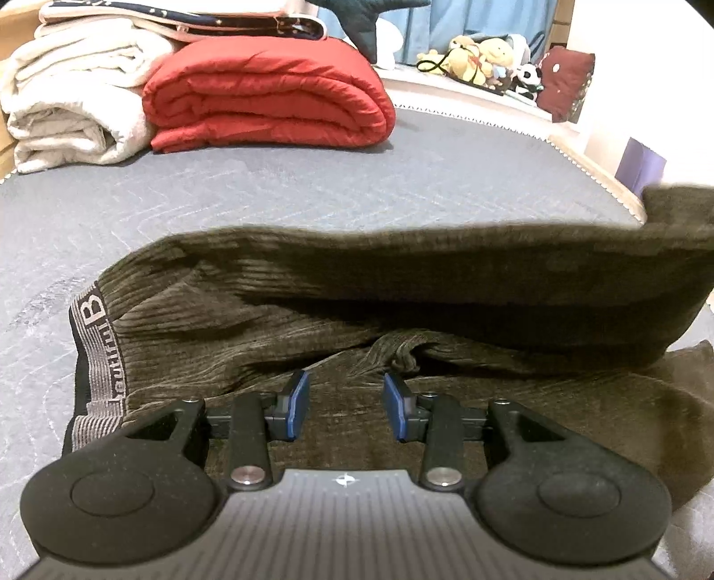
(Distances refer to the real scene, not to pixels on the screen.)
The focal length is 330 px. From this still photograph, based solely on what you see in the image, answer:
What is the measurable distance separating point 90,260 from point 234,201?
10.06 inches

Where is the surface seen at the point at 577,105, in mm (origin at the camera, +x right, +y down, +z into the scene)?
(1033, -846, 1010)

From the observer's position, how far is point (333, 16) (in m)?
0.689

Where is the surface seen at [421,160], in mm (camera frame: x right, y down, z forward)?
(176, -320, 720)

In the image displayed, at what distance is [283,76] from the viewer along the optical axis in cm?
56.3

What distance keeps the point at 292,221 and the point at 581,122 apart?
150.4 centimetres

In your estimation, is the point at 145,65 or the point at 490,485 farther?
the point at 145,65

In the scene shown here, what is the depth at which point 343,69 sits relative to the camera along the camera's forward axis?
57.5 cm

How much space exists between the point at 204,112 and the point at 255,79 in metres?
0.157

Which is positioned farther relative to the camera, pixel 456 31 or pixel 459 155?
pixel 456 31

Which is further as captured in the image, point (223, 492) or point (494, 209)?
point (494, 209)

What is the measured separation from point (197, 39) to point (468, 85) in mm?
1090

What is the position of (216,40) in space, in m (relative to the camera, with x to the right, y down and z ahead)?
(-0.315, -0.610, 0.561)

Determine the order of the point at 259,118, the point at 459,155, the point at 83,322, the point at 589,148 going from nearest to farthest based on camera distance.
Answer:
the point at 83,322 < the point at 259,118 < the point at 459,155 < the point at 589,148

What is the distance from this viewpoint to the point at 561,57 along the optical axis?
954 mm

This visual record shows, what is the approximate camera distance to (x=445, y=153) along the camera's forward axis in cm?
77.7

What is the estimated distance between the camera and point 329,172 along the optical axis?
617mm

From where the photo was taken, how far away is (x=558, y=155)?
3.372 ft

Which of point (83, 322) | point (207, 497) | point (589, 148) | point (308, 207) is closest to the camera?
point (207, 497)

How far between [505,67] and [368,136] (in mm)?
1046

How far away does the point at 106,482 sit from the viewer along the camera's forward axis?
4.5cm

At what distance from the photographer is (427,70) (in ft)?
4.145

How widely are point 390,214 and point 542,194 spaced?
1.522 ft
